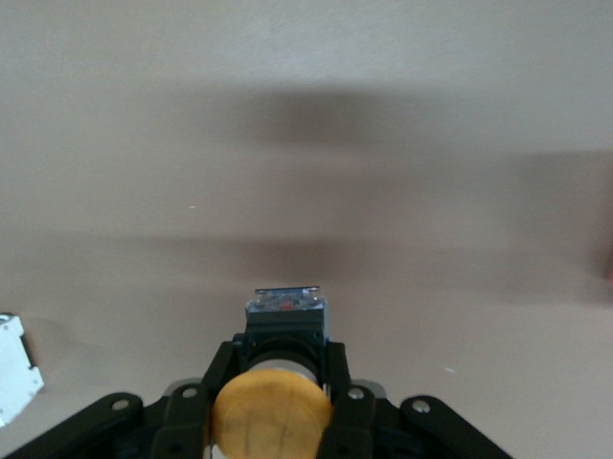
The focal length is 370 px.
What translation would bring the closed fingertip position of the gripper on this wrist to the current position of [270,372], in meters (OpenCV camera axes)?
(-0.001, -0.015, -0.048)

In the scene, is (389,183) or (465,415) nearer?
(389,183)

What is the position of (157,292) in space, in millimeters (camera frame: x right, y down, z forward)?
(-116, 47, 283)

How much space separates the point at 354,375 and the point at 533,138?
0.218 metres

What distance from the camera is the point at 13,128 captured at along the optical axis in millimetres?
242

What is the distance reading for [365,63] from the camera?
219mm

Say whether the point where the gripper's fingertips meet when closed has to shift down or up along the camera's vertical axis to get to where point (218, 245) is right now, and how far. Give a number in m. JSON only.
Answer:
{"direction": "up", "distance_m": 0.049}

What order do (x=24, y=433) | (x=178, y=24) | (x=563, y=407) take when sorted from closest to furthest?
(x=178, y=24), (x=563, y=407), (x=24, y=433)

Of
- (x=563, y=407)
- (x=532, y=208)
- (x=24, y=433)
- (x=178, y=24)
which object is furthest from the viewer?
(x=24, y=433)

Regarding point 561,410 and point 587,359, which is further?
point 561,410

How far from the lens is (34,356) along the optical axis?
31.2 cm

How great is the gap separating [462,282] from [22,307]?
1.124 feet

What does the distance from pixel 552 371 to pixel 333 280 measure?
7.63 inches

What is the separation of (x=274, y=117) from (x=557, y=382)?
0.304 m

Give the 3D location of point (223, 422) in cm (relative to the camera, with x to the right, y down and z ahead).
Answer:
(-2.6, 5.9, 11.4)

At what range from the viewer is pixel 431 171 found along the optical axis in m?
0.240

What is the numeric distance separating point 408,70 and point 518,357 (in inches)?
9.22

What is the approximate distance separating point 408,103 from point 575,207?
13.3cm

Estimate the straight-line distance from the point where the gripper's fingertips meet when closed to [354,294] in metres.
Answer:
0.121

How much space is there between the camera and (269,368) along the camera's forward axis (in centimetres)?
11.8

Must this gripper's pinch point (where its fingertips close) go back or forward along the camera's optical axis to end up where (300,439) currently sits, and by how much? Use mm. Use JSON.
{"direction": "back", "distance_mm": 51}

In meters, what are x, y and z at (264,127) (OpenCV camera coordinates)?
(-0.028, -0.066, 0.235)

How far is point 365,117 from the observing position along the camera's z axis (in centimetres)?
23.0

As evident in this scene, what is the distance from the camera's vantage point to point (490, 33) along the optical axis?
210 millimetres

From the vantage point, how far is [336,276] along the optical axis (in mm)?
271

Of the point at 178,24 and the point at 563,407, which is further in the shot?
the point at 563,407

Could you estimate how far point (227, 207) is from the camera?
0.839ft
